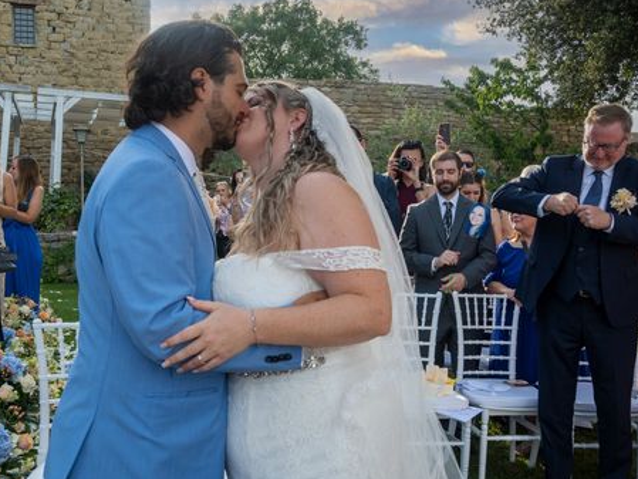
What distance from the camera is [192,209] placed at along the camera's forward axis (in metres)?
1.61

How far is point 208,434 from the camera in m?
1.70

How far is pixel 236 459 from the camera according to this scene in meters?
1.89

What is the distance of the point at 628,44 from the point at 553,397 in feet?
40.4

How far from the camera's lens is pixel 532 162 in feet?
55.2

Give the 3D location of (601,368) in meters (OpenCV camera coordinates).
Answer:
(1.53, 0.70, 3.91)

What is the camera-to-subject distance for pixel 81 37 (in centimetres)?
1763

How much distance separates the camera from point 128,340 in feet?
5.27

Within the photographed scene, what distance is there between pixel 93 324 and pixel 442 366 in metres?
4.62

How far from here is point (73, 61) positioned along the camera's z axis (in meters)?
17.6

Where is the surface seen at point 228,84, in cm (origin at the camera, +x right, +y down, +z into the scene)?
(-22, -38, 168)

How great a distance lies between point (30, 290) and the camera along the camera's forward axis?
698 cm

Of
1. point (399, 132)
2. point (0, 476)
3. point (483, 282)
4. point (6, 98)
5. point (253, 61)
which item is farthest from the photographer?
point (253, 61)

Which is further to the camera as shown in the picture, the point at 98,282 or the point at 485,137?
the point at 485,137

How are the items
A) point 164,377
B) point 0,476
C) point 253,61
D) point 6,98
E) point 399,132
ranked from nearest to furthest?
point 164,377 < point 0,476 < point 6,98 < point 399,132 < point 253,61

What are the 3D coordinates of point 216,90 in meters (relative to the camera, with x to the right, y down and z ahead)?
(-0.25, -0.36, 1.67)

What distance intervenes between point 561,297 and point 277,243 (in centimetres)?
249

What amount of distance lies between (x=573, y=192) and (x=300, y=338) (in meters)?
2.82

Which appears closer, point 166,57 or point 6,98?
point 166,57

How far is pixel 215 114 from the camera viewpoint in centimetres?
169

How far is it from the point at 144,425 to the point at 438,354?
4272 mm

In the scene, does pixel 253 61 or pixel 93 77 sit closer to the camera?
pixel 93 77

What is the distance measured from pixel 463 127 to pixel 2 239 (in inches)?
557
